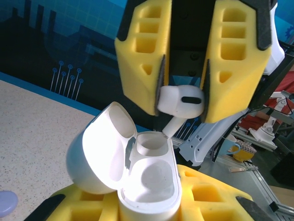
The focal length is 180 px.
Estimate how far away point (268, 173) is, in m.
2.432
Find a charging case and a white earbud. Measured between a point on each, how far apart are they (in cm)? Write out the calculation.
Charging case: pixel (149, 186), depth ~ 6.6 cm
White earbud: pixel (178, 97), depth ~ 7.6 cm
Offset in the image plane ~ 3.6 cm
Depth offset = 7.6 - 6.6 = 1.0 cm
Distance = sqrt(offset in the image plane**2 + depth offset**2) = sqrt(3.6**2 + 1.0**2) = 3.7 cm
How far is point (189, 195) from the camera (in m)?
0.062
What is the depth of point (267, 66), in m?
0.356
